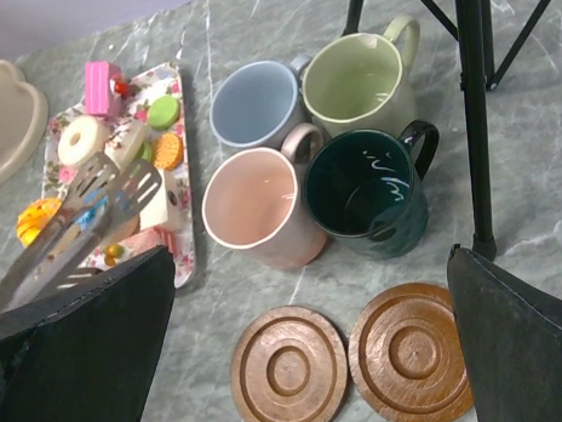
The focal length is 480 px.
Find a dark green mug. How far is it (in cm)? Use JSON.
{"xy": [365, 199], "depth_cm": 42.8}
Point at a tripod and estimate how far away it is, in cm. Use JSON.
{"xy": [472, 29], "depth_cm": 26.4}
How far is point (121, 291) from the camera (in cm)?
11.1
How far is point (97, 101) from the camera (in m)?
0.59
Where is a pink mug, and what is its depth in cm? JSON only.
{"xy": [254, 212], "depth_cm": 44.3}
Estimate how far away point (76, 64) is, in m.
0.70
